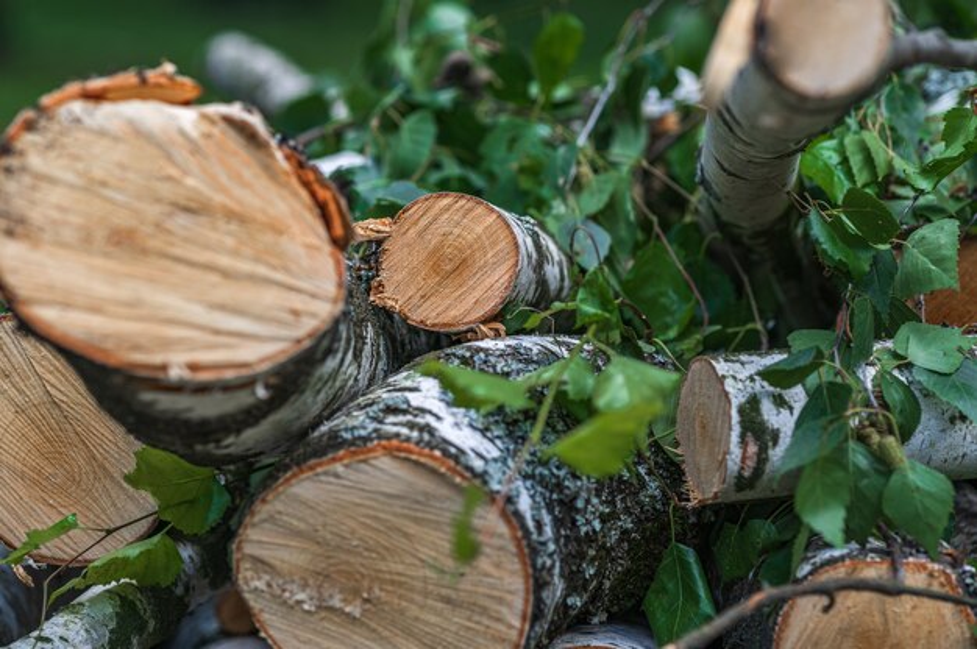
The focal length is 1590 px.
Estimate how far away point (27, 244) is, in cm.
100.7
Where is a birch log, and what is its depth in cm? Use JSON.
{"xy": [465, 264], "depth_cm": 126.0}
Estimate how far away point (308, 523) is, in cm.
108.6
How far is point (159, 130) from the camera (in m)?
1.039
